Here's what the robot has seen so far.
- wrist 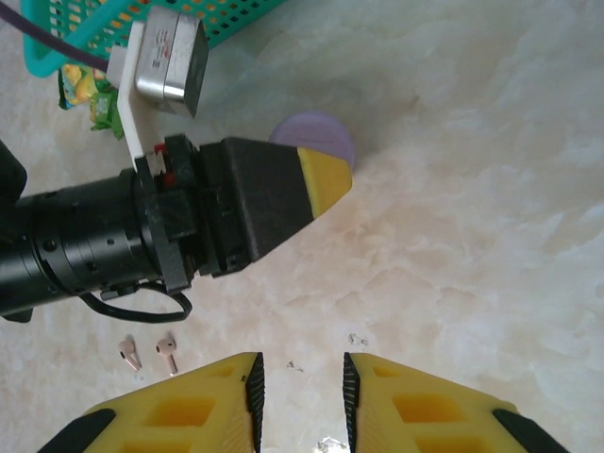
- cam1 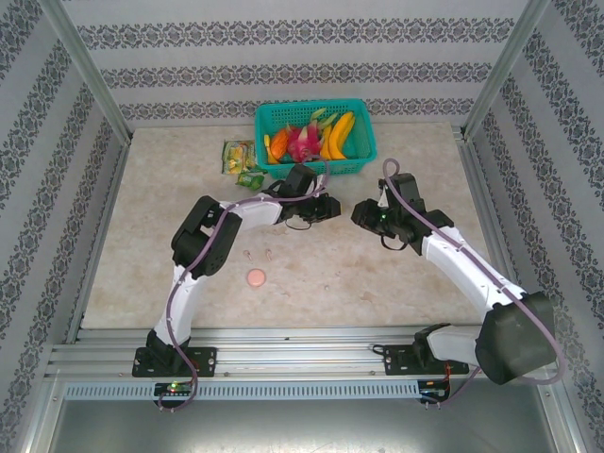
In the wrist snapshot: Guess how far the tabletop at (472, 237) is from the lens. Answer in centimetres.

20.8 centimetres

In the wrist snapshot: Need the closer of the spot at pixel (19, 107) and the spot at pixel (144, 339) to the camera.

the spot at pixel (144, 339)

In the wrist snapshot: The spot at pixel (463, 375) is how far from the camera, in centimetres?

20.5 centimetres

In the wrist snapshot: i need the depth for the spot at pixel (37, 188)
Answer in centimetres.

49.7 centimetres

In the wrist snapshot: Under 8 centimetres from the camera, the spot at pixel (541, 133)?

no

